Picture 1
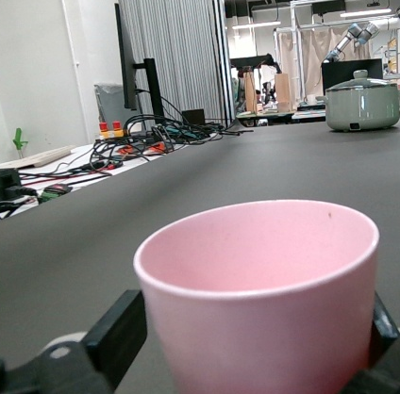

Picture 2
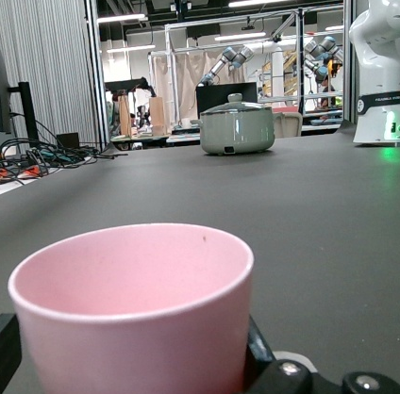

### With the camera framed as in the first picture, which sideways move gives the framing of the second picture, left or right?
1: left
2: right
2

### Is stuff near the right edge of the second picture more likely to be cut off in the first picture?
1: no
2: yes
2

